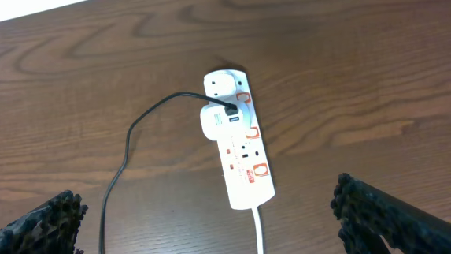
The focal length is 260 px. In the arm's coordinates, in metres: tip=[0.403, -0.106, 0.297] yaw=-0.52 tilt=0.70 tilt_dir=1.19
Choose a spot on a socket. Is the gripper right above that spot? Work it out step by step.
Socket: at (244, 159)
Where the gripper would land: (220, 186)
Gap right in the picture ≈ 0.036 m
Gap up in the picture ≈ 0.038 m
Picture right, in the arm's axes = (cos(yaw), sin(yaw)) = (cos(-0.52), sin(-0.52)) = (0.868, -0.497)
Picture up, in the arm's axes = (-sin(yaw), cos(yaw)) = (0.497, 0.868)
Move = gap right × picture right + gap up × picture up = 0.036 × (0.868, -0.497) + 0.038 × (0.497, 0.868) = (0.050, 0.015) m
New position = tip + move = (0.403, -0.106) + (0.050, 0.015) = (0.453, -0.091) m
Length of the move = √(0.050² + 0.015²) = 0.052 m
Lined up (within 0.02 m)? 0.052 ≥ 0.02, so no
